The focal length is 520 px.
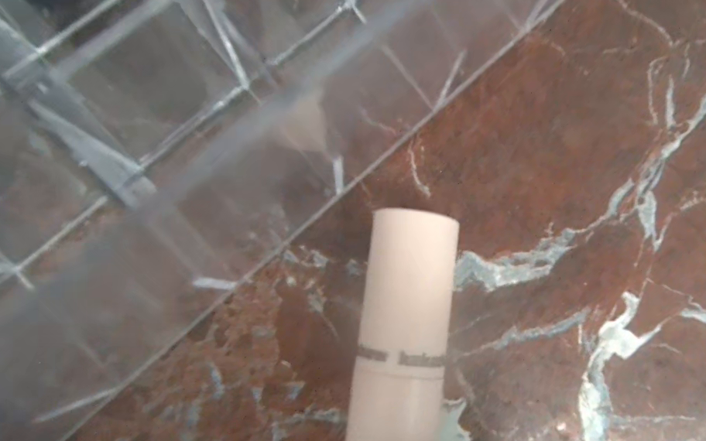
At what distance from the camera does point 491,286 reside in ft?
0.392

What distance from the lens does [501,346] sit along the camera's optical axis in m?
0.117

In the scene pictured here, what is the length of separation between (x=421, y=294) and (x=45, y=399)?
0.076 m

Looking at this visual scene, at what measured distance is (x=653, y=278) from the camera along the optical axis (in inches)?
4.72

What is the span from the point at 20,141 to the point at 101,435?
0.189 feet

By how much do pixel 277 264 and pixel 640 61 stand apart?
0.338 ft

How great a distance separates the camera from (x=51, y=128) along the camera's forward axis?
121 mm

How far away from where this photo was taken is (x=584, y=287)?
119 mm

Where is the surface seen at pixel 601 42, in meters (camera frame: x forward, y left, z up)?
(0.128, -0.064, 0.043)

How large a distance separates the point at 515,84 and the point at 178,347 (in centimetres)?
9.5

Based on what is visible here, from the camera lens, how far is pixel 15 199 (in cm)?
11.9

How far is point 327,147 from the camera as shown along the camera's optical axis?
121 mm

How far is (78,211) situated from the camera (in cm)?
11.8

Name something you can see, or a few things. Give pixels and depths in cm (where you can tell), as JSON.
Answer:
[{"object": "pale pink lipstick", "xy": [399, 383], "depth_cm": 10.1}, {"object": "clear organizer", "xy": [39, 141]}]

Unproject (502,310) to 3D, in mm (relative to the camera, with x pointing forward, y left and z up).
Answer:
(119, -36, -20)
